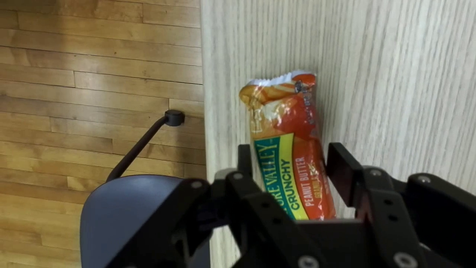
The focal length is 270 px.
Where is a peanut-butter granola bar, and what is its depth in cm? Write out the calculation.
Position in the image: (288, 138)
Endpoints: (255, 153), (321, 143)
Span in pixels = √((321 - 255)² + (153 - 143)²) = 67 px
Physical span ≈ 4.0 cm
Depth = focal length × physical span / span in pixels = 270 × 4.0 / 67 = 16.1 cm
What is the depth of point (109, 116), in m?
0.969
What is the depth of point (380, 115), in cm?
17.6
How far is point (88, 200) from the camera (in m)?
0.533
